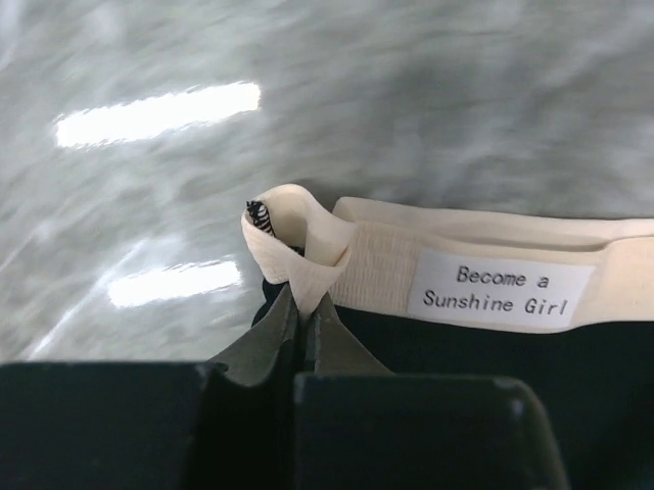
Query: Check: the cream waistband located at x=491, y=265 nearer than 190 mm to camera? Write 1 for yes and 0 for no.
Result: 1
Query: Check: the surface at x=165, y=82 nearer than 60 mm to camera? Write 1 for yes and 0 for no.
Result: 0
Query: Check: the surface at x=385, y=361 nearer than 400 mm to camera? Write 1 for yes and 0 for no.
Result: 1
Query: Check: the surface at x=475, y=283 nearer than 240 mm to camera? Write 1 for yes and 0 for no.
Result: 1
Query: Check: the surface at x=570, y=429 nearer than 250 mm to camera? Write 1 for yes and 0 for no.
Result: 1
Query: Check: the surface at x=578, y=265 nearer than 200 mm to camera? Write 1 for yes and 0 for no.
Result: 1
